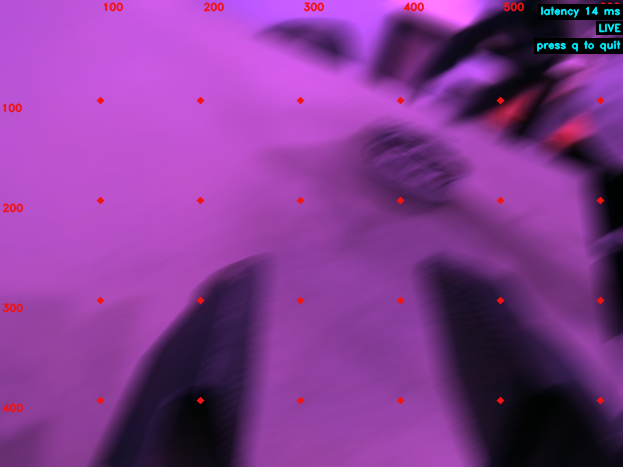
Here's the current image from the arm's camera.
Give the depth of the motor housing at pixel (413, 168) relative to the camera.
About 0.320 m.
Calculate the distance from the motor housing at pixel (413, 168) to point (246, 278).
Best guess: 0.263 m.
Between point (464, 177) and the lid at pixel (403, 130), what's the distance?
Best guess: 0.086 m.
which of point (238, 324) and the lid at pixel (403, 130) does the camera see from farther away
The lid at pixel (403, 130).
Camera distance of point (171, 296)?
Point (171, 296) sits about 0.201 m away.
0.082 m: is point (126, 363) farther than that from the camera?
Yes
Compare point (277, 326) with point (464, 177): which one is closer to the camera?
It's point (277, 326).
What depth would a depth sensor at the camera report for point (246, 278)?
About 0.086 m.
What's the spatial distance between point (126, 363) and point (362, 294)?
roughly 0.128 m
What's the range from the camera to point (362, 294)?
0.227 m from the camera.
